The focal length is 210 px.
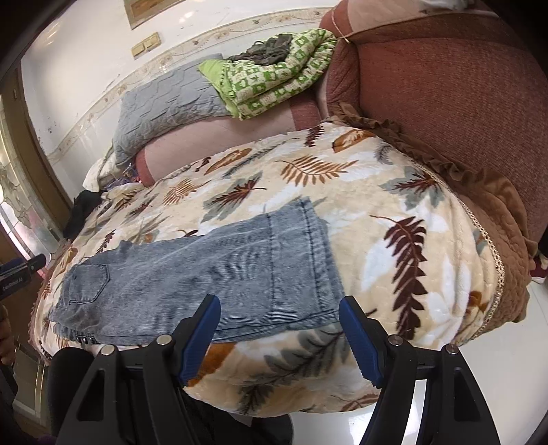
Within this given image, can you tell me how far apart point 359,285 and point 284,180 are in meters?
0.29

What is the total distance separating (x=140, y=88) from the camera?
639mm

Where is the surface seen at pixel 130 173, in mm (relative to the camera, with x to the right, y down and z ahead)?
(-675, -316, 754)

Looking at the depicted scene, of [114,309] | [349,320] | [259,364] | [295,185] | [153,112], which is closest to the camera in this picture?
[349,320]

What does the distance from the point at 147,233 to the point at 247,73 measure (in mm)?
563

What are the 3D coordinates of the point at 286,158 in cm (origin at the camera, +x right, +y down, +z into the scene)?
(2.2, -20.5, 48.9)

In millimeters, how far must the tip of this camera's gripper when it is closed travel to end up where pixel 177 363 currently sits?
78

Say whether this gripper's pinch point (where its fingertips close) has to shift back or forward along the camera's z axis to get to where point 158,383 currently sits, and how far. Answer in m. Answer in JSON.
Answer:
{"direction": "back", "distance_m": 0.082}

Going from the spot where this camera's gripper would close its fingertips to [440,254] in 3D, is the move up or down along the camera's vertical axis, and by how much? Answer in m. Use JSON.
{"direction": "up", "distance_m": 0.022}

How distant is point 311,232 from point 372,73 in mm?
640

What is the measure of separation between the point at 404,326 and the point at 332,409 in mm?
209

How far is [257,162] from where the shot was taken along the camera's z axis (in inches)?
21.33

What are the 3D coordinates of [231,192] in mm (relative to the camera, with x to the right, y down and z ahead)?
(-101, -108, 446)

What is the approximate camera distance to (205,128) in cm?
67.7

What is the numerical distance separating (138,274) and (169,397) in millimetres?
336

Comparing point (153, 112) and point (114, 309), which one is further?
point (153, 112)

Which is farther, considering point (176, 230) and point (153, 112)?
point (153, 112)

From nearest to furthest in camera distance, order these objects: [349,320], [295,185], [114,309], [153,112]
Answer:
[349,320] → [114,309] → [295,185] → [153,112]

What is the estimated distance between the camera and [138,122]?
621mm

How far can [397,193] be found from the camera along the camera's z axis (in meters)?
0.29

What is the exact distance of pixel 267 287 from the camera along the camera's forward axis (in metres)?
0.23

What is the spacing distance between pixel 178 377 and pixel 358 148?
523 millimetres

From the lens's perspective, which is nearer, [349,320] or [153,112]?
[349,320]

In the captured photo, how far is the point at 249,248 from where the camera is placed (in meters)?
0.27

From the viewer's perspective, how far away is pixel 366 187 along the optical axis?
0.33 metres

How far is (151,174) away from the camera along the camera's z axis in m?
0.76

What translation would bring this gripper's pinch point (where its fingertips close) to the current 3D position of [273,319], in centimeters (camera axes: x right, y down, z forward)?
(-0.5, 3.8, 6.5)
